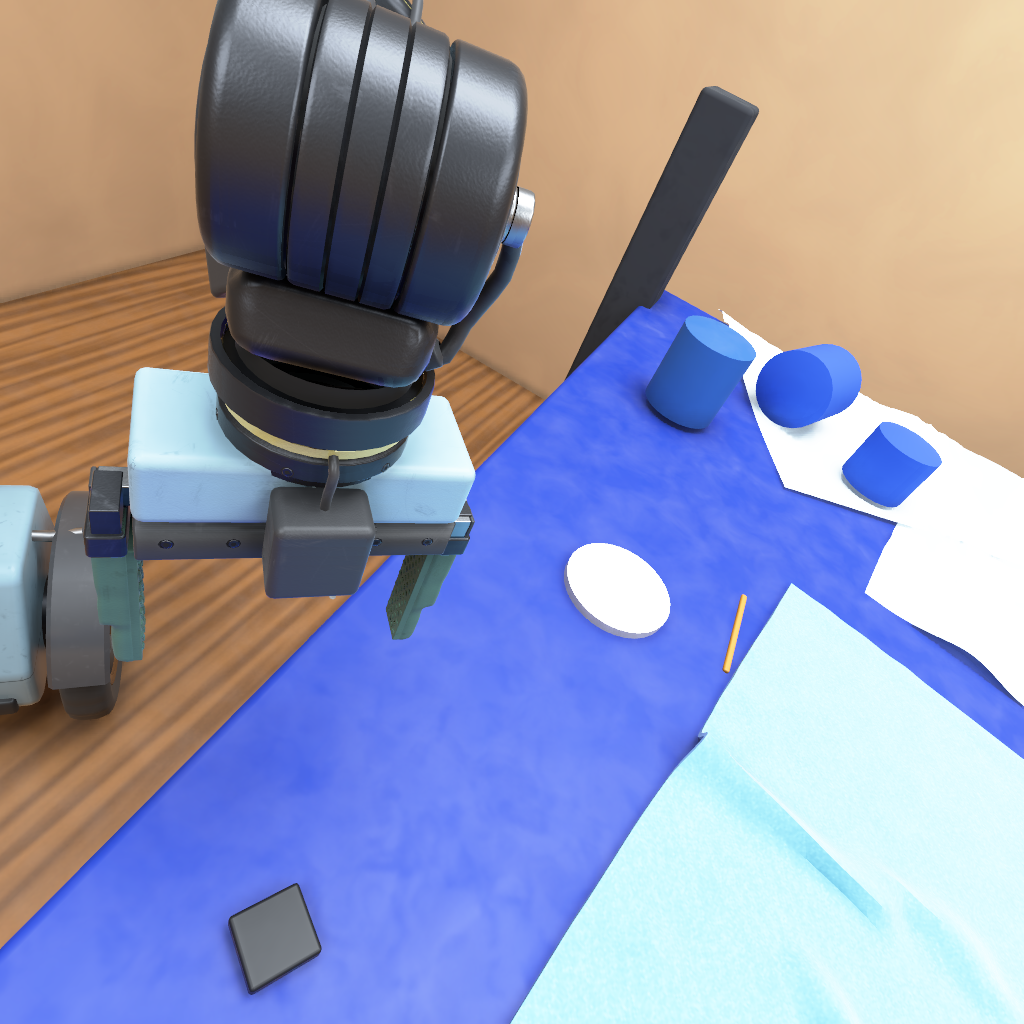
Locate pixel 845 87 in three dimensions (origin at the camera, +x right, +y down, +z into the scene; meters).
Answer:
(0.774, -0.985, 1.508)

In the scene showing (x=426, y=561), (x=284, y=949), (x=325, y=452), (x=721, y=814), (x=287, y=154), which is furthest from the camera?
(x=721, y=814)

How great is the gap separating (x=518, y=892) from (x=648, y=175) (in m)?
1.841

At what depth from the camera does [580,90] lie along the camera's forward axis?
5.706ft

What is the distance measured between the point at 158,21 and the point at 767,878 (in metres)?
2.212

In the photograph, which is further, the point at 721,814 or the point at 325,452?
the point at 721,814

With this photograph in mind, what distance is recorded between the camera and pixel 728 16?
153.1 centimetres

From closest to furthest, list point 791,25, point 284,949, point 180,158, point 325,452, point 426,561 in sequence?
point 325,452, point 426,561, point 284,949, point 791,25, point 180,158

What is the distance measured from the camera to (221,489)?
206 millimetres

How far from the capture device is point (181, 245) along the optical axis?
2117 mm

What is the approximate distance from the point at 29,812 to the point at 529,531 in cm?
92.5

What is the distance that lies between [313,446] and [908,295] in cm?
190.2

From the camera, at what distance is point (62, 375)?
5.225ft

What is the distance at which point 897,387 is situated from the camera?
5.861 feet

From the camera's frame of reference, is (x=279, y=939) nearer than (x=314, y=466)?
No

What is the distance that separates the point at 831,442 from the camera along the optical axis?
0.959 metres

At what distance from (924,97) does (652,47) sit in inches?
25.23

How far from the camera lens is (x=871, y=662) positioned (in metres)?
0.628

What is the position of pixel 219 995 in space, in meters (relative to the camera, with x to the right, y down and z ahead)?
(-0.136, 0.225, 0.303)

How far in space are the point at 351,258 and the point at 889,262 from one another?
188.2 centimetres

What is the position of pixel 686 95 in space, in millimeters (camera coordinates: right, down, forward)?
(442, -1054, 1646)

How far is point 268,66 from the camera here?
0.431ft

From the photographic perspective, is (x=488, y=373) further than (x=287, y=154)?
Yes
